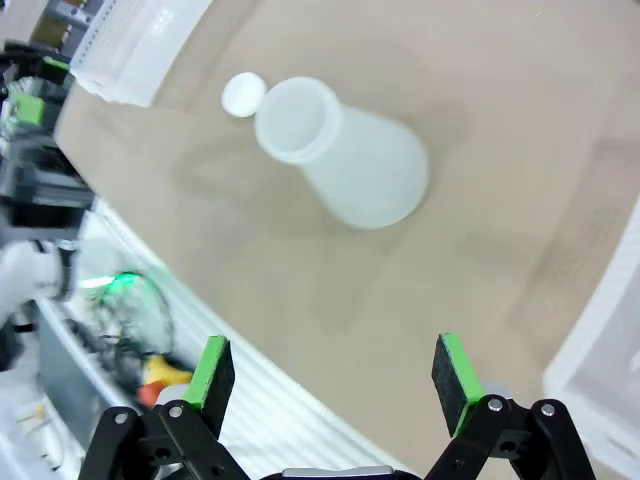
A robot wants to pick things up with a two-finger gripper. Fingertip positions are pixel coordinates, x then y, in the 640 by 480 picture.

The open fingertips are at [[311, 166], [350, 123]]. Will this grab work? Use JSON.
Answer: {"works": false, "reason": "too_narrow"}

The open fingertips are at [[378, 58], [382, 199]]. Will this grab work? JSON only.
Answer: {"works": false, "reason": "slips"}

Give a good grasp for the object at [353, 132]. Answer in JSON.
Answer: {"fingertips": [[303, 190], [344, 83]]}

